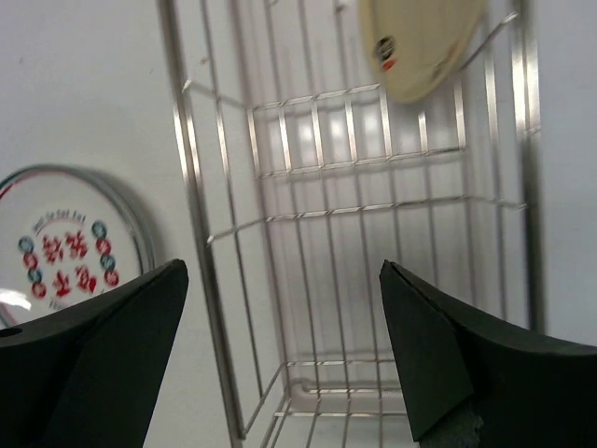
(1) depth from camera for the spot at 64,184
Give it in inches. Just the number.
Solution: 13.8
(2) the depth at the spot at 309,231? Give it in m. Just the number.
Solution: 0.334
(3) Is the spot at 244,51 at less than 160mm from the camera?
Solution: No
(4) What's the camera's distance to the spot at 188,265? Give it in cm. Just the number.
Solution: 37.2
